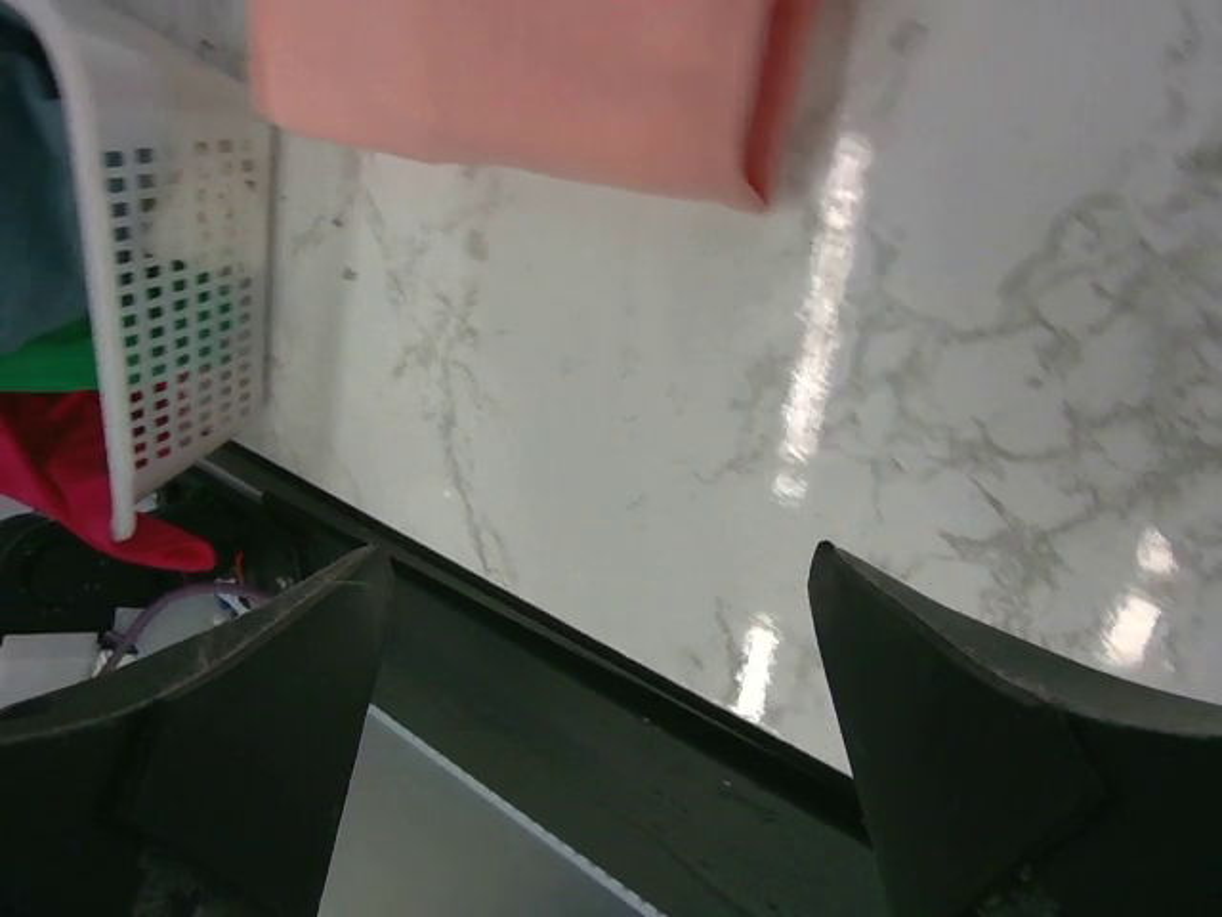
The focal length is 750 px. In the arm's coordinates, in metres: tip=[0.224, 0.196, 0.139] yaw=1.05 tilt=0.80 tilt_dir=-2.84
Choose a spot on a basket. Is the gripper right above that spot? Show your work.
Basket: at (182, 249)
Going straight down, the gripper lands at: (835, 413)
Gap right in the picture ≈ -0.289 m
Gap up in the picture ≈ 0.044 m
Picture right, in the arm's axes = (cos(yaw), sin(yaw)) = (cos(1.05), sin(1.05)) = (0.498, 0.867)
Picture up, in the arm's axes = (-sin(yaw), cos(yaw)) = (-0.867, 0.498)
Move = gap right · picture right + gap up · picture up = -0.289 · (0.498, 0.867) + 0.044 · (-0.867, 0.498) = (-0.182, -0.229) m
New position = tip + move = (0.224, 0.196) + (-0.182, -0.229) = (0.042, -0.033) m
Length of the move = √((-0.182)² + (-0.229)²) = 0.293 m
Lined up (within 0.02 m)? 0.293 ≥ 0.02, so no
